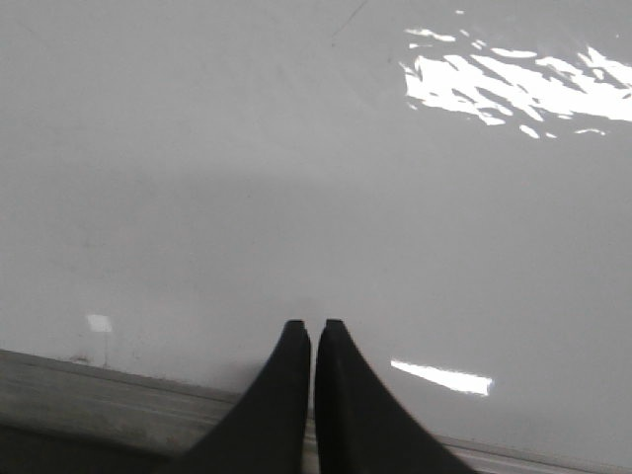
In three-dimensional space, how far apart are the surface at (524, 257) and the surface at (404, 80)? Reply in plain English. Straight line: 7 centimetres.
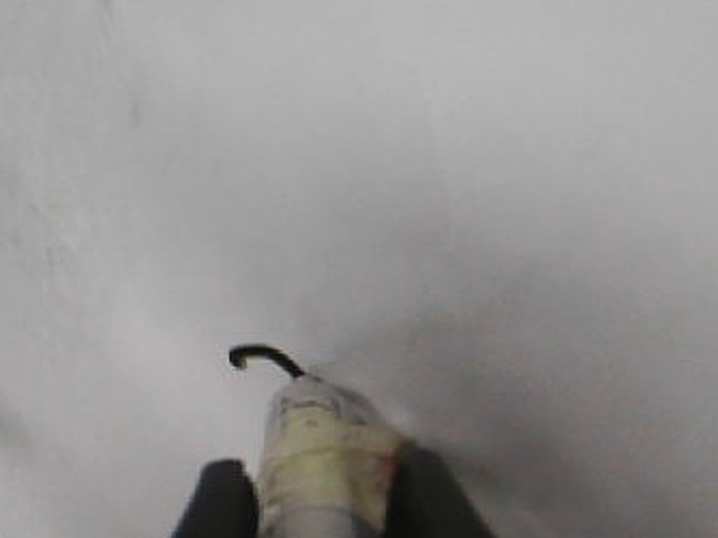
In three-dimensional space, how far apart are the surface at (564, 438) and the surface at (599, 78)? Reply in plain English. Straight line: 6 centimetres.
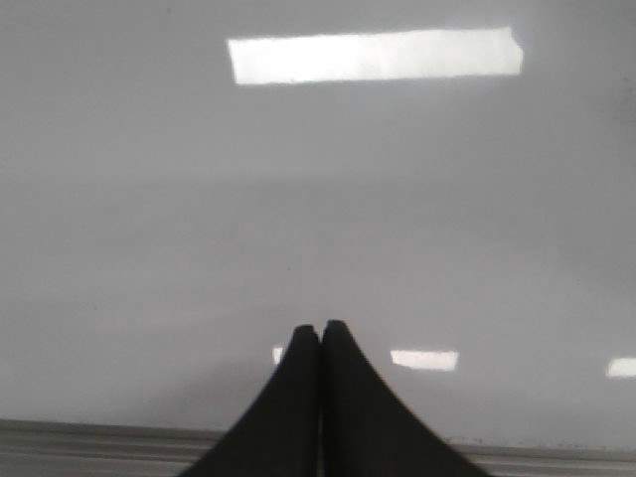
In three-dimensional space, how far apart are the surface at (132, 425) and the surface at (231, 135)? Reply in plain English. Straight line: 10 centimetres.
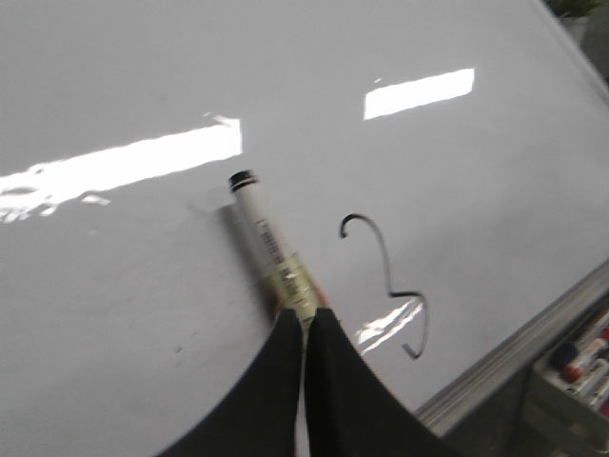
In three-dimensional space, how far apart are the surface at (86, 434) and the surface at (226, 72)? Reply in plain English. Straight line: 20 centimetres.
